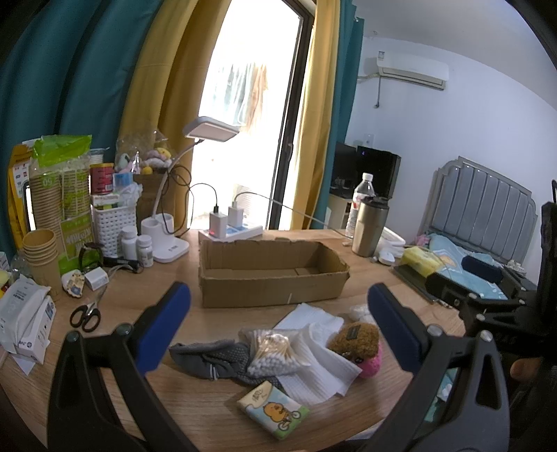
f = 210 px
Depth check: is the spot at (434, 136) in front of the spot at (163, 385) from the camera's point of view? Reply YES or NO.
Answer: NO
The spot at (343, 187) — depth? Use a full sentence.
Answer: Looking through the camera, the spot at (343, 187) is about 72.5 in away.
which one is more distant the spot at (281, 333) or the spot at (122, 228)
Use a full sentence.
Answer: Between the spot at (281, 333) and the spot at (122, 228), the one lying at greater depth is the spot at (122, 228).
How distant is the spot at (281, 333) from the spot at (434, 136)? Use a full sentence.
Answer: From the spot at (434, 136) to the spot at (281, 333) it is 92.5 in.
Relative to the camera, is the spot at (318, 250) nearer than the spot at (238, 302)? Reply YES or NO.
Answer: NO
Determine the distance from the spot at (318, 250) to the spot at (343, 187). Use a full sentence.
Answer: From the spot at (318, 250) to the spot at (343, 187) it is 59.6 in.
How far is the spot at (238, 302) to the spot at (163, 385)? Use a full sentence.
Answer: In the real scene, the spot at (238, 302) and the spot at (163, 385) are separated by 7.1 in, point to point.
